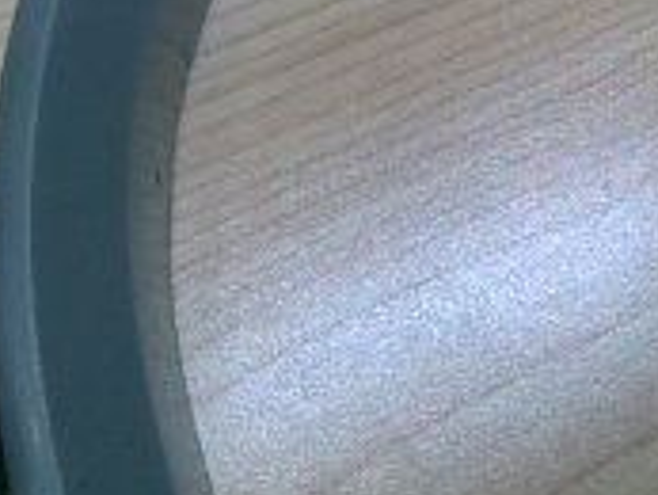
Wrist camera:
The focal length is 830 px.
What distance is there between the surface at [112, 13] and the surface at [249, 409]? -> Approximately 47 mm
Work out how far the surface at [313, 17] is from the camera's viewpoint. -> Approximately 115 mm
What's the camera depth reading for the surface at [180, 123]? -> Approximately 109 mm
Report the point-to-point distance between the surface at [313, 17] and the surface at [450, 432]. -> Approximately 60 mm
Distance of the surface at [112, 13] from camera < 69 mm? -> Nope
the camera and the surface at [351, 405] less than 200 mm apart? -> Yep
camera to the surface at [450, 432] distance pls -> Approximately 93 mm
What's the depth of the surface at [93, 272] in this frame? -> Approximately 81 mm
